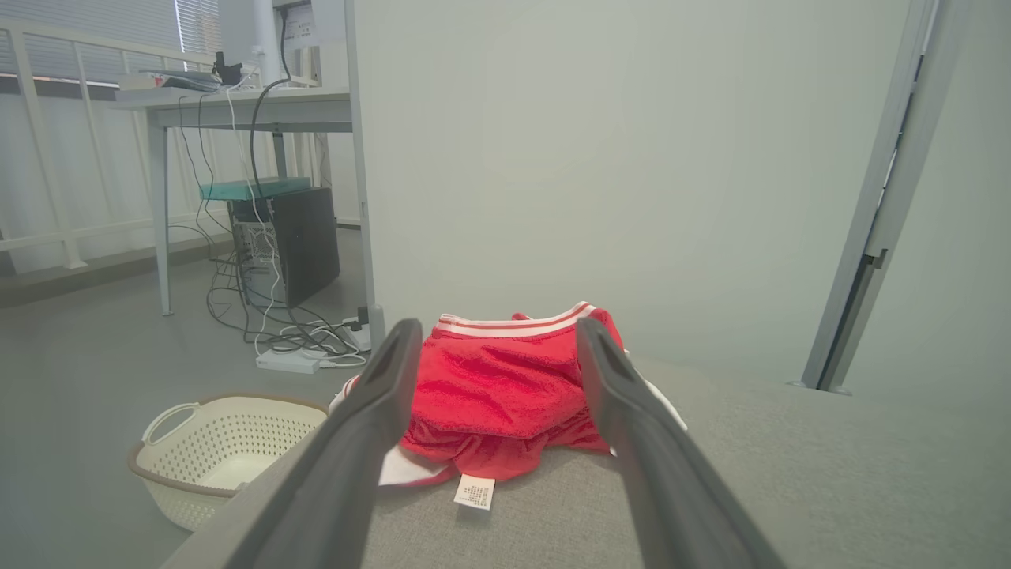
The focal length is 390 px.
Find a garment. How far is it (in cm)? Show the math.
Location: (494, 382)
Edges: (493, 320), (506, 479)
Apparent size = sqrt((506 - 493)**2 + (479 - 320)**2) = 160 px
True size ~ 13.3 cm
Depth = focal length * true size / apparent size = 390 * 13.3 / 160 = 32.4 cm
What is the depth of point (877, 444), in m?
0.336
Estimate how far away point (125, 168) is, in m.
1.946
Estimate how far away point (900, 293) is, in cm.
61.1
